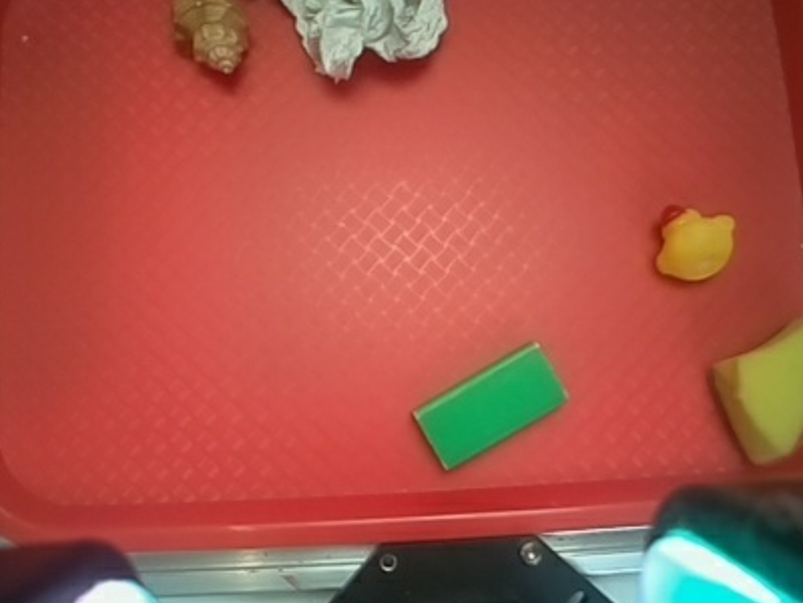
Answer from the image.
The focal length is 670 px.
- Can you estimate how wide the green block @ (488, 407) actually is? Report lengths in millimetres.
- Best guess: 30 millimetres.
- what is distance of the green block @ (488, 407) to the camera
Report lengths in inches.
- I'd say 11.1 inches.
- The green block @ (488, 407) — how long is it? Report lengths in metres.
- I make the green block @ (488, 407) about 0.063 metres.
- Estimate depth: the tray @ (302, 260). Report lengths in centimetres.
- That's 29.6 centimetres.
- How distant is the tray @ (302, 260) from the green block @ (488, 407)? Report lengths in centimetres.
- Close to 10.5 centimetres.
